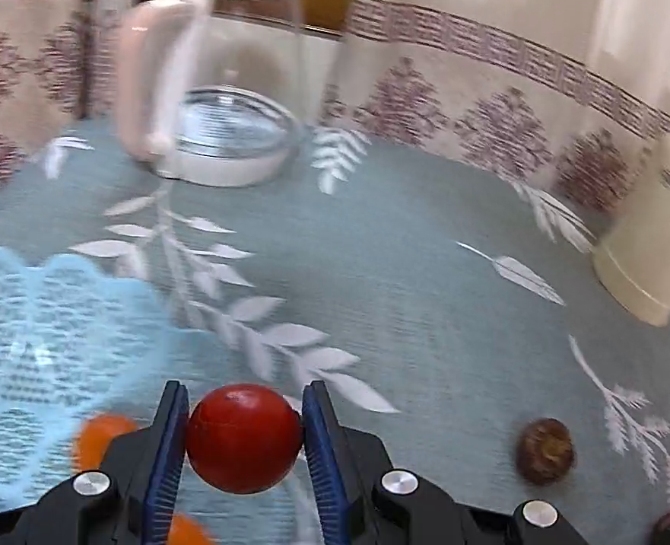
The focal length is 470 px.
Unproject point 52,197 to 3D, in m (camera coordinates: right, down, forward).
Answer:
(-0.218, -0.061, 0.314)

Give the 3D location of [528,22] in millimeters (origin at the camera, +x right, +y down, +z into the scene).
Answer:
(265, -315, 508)

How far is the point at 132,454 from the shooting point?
8.2 cm

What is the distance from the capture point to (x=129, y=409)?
20.6 cm

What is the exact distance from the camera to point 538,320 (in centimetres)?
37.1

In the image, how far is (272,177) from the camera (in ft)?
1.419

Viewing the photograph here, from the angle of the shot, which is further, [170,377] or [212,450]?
[170,377]

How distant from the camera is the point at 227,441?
106 mm

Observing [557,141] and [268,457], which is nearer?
[268,457]

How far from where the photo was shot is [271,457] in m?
0.109

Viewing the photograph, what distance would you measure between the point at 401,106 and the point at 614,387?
1.388 ft

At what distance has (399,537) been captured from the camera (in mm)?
69

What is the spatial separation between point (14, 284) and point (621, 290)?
545mm

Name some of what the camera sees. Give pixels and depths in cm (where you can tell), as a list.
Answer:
- glass kettle (224, 85)
- red fruit (245, 437): 10.7 cm
- small brown fruit (545, 450): 24.8 cm
- grey-green tablecloth (399, 298): 34.3 cm

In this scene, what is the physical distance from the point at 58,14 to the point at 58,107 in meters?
0.128

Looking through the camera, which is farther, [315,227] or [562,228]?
[562,228]

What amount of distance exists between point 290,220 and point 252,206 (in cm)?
3.4

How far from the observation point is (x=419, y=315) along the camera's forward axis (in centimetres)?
33.6
